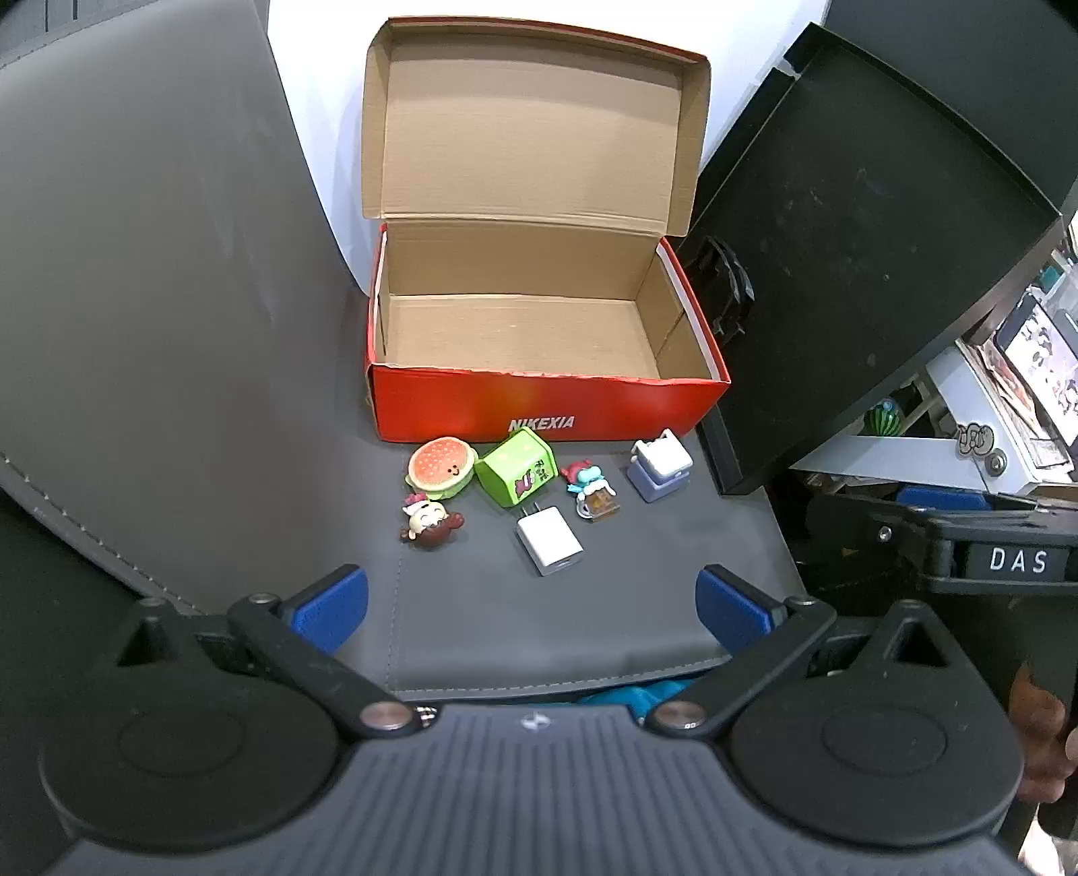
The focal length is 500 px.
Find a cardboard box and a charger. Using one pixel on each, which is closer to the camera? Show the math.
Cardboard box: pixel (529, 156), depth ≈ 45.6 cm
Charger: pixel (544, 530), depth ≈ 41.0 cm
Depths: 41.0 < 45.6
Answer: charger
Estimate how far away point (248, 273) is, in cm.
27.7
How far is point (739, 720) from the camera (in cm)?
5.6
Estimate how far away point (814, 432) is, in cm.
40.3
